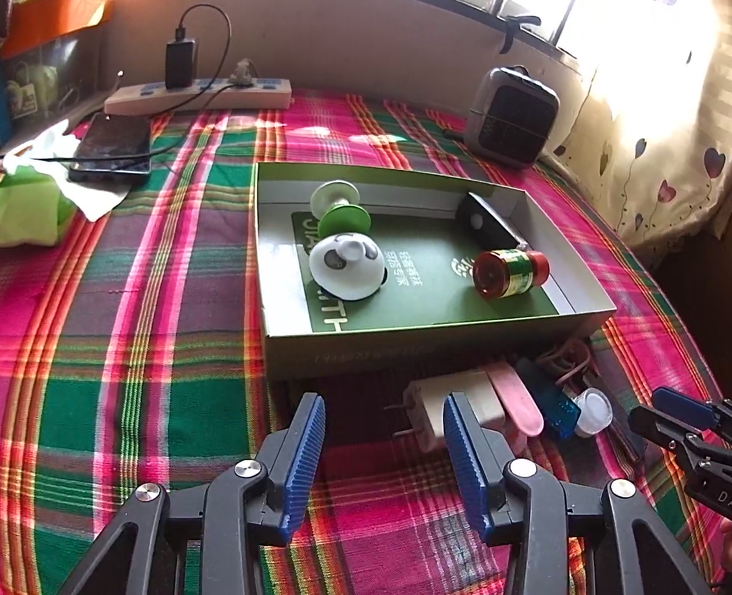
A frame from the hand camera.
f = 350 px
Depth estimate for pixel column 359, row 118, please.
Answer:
From the lens, pixel column 359, row 118 is about 41.7 cm away.
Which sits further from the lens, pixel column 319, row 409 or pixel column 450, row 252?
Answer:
Of pixel column 450, row 252 and pixel column 319, row 409, the one farther from the camera is pixel column 450, row 252.
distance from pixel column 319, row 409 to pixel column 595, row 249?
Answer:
Going straight from pixel column 319, row 409 to pixel column 595, row 249 covers 38.6 cm.
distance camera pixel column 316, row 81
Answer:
Pixel column 316, row 81 sits 49.5 cm from the camera.
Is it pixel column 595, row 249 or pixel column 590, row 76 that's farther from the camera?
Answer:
Depth comparison of pixel column 595, row 249 and pixel column 590, row 76: the farther is pixel column 590, row 76.
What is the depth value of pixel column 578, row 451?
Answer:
Pixel column 578, row 451 has a depth from the camera of 16.1 cm.
